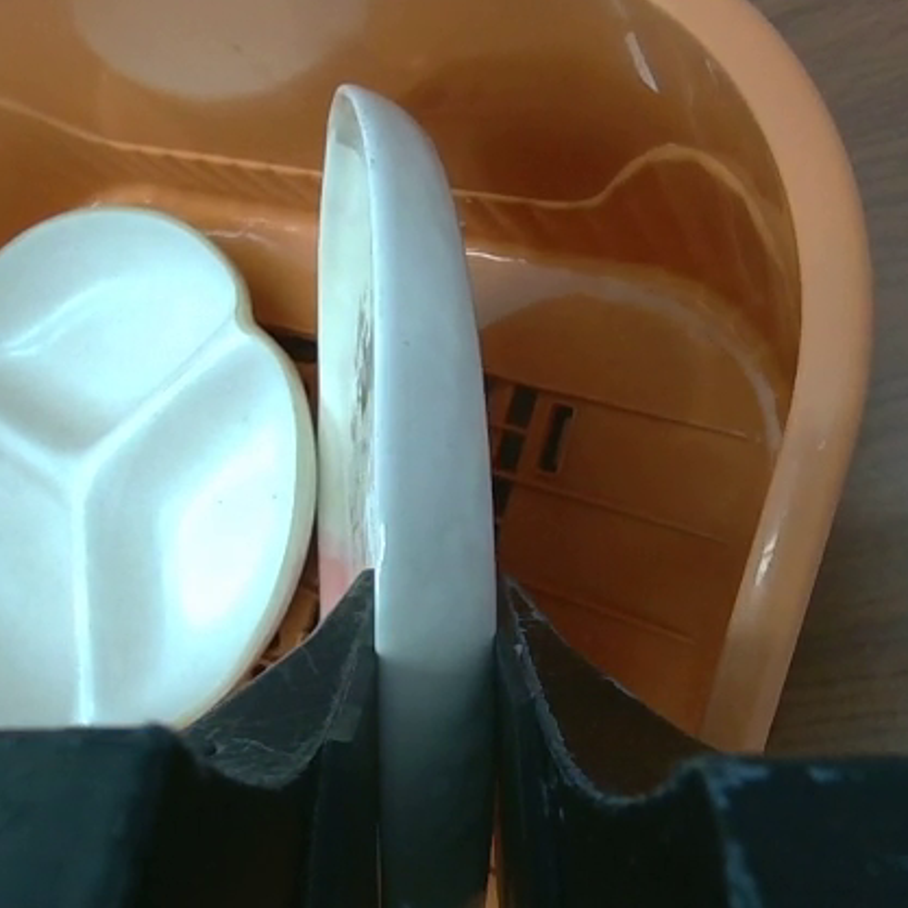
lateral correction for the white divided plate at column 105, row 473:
left
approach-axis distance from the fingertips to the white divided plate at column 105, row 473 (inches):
5.1
